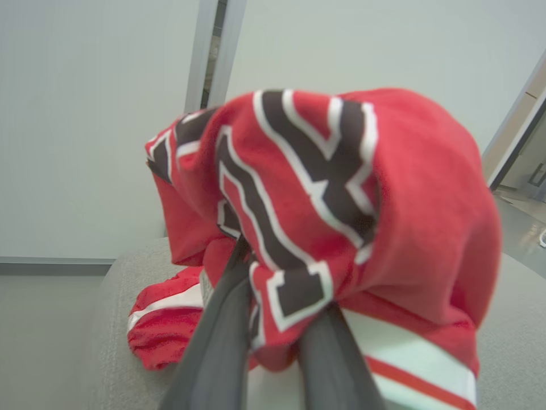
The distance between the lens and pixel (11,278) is 24.6 inches.
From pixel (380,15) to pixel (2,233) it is 38.8 inches.
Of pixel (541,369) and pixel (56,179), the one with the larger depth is pixel (56,179).
